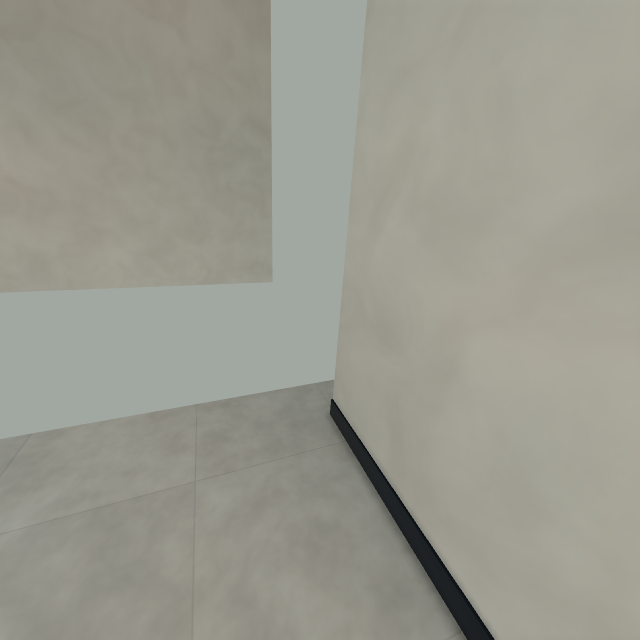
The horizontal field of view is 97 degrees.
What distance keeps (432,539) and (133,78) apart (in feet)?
14.157

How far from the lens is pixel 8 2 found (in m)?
2.399

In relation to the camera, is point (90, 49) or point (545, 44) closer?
point (545, 44)

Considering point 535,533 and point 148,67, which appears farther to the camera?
point 148,67

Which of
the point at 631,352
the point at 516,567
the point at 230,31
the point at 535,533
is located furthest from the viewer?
the point at 230,31

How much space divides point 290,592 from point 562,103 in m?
1.288

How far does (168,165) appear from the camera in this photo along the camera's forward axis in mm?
3197

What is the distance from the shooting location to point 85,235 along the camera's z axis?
315.0 centimetres

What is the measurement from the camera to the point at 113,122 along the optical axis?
2.903m

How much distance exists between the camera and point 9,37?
2.467 metres

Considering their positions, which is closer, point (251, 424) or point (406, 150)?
point (406, 150)

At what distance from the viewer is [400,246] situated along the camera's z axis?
86.9 cm

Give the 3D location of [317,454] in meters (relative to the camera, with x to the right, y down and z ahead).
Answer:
(-0.011, 0.610, 1.272)

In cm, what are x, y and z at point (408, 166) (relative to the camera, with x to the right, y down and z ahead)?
(25.4, -44.1, 80.6)

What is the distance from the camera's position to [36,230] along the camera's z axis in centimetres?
298.6

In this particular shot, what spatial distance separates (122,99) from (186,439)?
3.504 m

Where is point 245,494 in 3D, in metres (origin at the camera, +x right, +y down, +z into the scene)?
(-0.286, 0.671, 1.078)

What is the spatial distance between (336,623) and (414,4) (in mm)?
1654

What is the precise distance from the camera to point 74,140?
2846 mm

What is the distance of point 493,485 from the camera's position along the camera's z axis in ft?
2.094

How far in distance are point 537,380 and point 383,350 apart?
51.0 cm

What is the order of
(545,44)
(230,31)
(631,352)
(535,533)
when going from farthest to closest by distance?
(230,31) > (535,533) > (545,44) > (631,352)

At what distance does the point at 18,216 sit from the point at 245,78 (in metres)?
2.827
